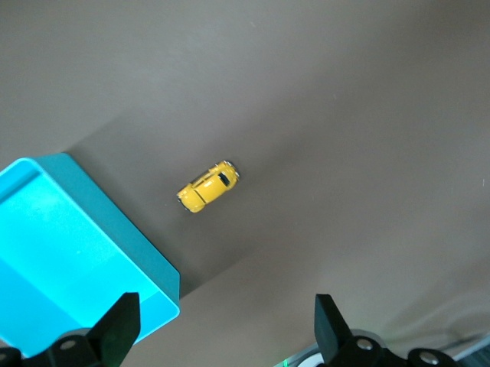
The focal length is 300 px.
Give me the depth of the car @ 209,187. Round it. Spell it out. Nineteen inches.
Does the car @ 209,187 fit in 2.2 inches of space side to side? Yes.
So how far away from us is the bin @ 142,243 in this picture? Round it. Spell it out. Twenty inches.
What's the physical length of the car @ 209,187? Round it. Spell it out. Four inches.
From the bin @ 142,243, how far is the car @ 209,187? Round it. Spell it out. Six inches.
